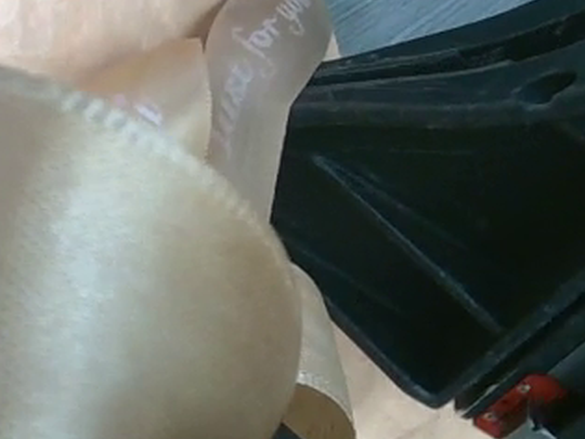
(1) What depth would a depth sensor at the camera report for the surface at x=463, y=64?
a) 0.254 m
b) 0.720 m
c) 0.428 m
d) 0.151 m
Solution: d
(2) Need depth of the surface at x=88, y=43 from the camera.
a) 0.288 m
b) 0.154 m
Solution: b
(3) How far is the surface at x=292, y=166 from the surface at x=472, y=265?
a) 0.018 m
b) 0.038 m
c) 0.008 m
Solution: b
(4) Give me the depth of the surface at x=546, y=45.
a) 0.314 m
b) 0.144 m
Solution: b
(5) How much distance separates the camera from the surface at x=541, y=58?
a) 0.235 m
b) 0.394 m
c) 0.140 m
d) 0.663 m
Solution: c
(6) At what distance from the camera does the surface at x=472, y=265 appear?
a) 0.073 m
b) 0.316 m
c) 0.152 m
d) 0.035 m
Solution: c
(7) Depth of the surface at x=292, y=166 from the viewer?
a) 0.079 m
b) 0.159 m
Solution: b
